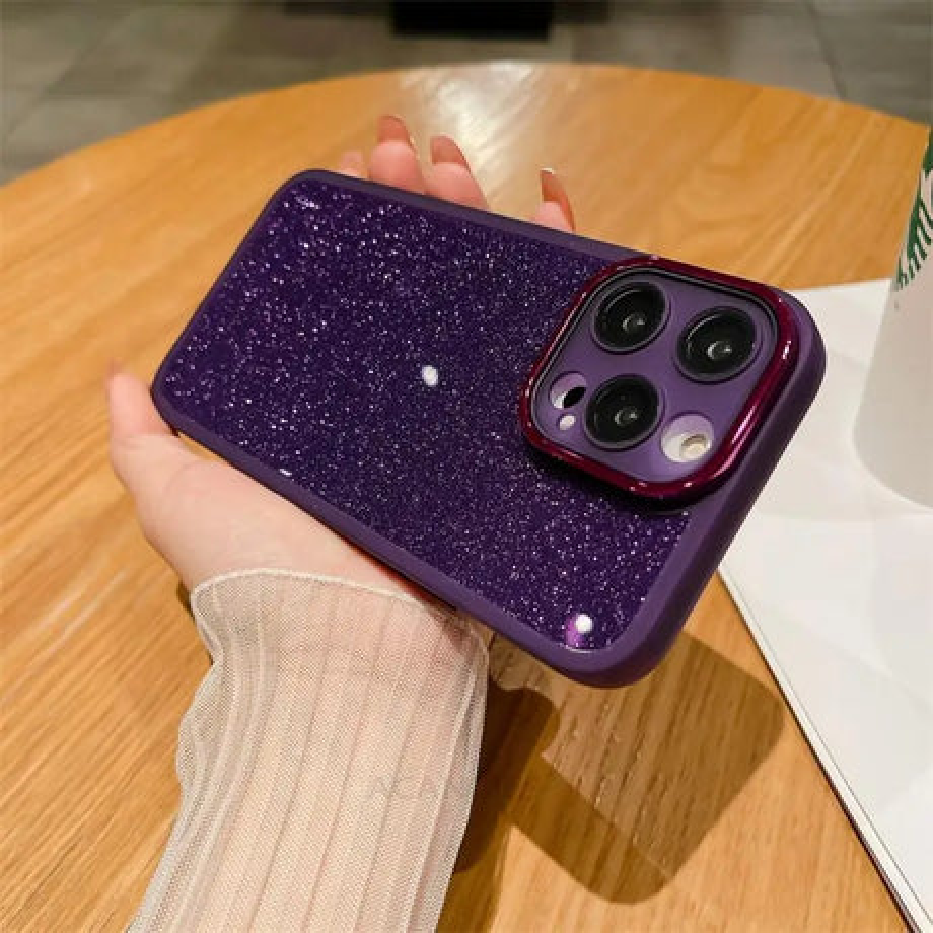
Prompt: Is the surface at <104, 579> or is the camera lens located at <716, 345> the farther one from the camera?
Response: the surface at <104, 579>

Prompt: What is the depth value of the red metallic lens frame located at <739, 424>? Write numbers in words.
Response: three hundred six millimetres

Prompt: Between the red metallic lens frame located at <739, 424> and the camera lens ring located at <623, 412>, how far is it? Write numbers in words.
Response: twenty-eight millimetres

